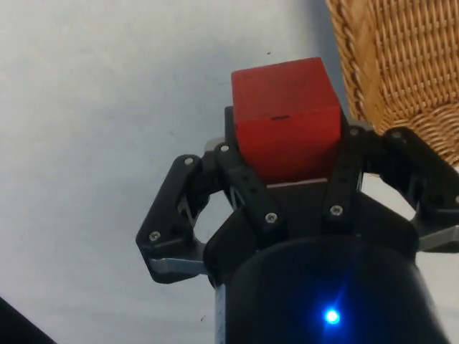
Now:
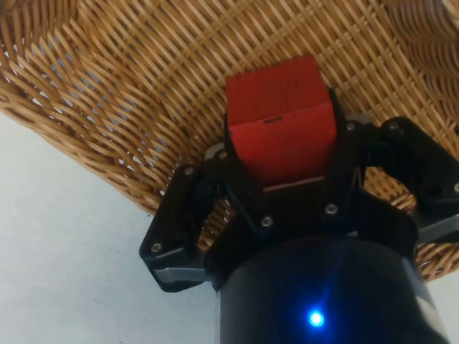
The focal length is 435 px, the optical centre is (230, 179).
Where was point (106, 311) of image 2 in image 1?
[173, 148]
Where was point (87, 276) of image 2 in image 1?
[180, 102]
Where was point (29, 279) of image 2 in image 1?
[125, 88]
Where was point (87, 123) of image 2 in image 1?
out of view
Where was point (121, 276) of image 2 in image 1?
[209, 112]
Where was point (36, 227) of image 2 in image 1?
[166, 31]
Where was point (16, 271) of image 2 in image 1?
[119, 74]
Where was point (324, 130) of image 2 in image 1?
moved
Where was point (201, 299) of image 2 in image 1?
hidden
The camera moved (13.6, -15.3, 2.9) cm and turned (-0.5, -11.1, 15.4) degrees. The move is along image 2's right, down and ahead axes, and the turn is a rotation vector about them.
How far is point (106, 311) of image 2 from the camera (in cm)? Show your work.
Same point in image 1: (173, 148)
Lens distortion: small
With the camera's turn undone = (173, 148) rotated by (0.5, 11.1, -15.4) degrees = (250, 149)
Parallax in y = 149 − 311 = -162 px
Pixels from centre = 149 − 179 = -30 px
Depth = (focal length × move down − pixels from centre × move ahead) ÷ parallax = (435 × (-15.3) − (-30) × 2.9) ÷ (-162) = (-6655.5 − (-87)) ÷ (-162) = -6568.5 ÷ (-162) = 40.5 cm
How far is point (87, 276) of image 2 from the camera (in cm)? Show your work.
Same point in image 1: (180, 102)
Lens distortion: small
With the camera's turn undone = (180, 102) rotated by (0.5, 11.1, -15.4) degrees = (244, 103)
Parallax in y = 103 − 276 = -173 px
Pixels from centre = 103 − 179 = -76 px
Depth = (focal length × move down − pixels from centre × move ahead) ÷ parallax = (435 × (-15.3) − (-76) × 2.9) ÷ (-173) = (-6655.5 − (-220.4)) ÷ (-173) = -6435.1 ÷ (-173) = 37.2 cm
